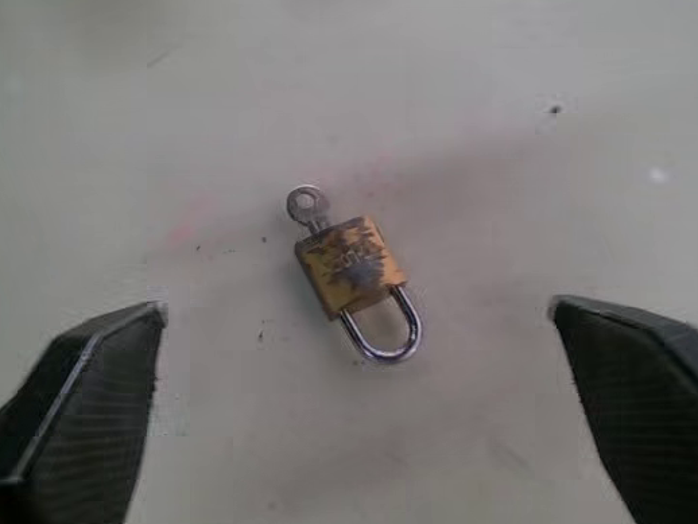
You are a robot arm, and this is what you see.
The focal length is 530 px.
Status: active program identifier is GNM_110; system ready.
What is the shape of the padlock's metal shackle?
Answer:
The shackle is shaped like the letter U.
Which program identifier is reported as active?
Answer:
The active program identifier is GNM_110.
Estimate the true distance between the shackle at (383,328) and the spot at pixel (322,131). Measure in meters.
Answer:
0.062
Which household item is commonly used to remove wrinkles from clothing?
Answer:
A clothes iron.
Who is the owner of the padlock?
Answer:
The photo cannot show that.
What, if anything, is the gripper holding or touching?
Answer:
The gripper does not appear to be holding anything.
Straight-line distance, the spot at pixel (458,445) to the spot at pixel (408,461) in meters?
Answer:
0.012
